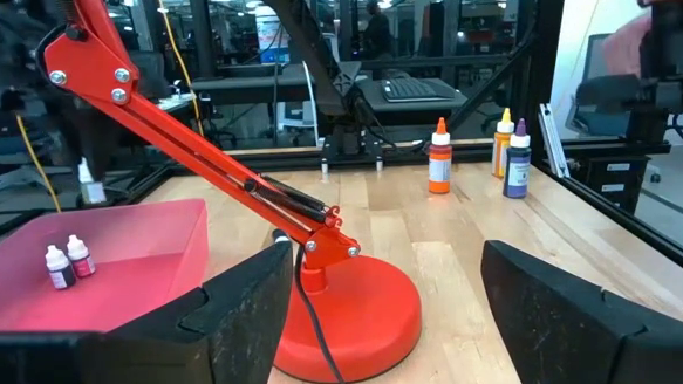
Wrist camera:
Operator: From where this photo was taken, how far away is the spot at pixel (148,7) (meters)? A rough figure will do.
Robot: The spot at pixel (148,7) sits about 2.78 m away.
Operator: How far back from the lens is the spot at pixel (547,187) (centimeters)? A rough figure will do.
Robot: Close to 63 cm.
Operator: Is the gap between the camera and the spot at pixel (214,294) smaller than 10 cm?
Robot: Yes
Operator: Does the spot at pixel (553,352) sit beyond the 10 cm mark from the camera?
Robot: No
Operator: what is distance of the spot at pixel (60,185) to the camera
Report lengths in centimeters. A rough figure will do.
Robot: Approximately 314 cm.
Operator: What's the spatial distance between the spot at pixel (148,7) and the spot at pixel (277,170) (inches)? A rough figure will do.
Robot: They're about 106 in apart.
